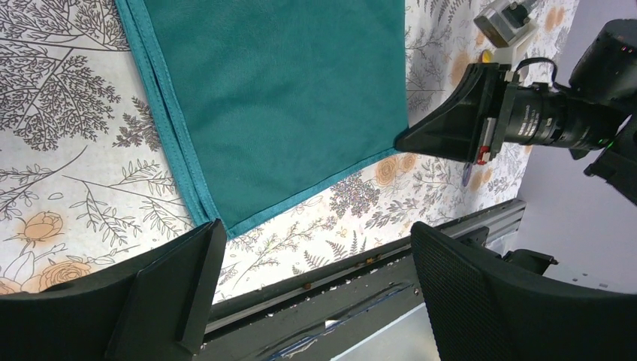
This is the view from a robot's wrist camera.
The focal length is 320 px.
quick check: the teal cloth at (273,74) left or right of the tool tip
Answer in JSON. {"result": "left"}
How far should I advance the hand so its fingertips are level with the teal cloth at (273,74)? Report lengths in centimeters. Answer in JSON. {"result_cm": 14.8}
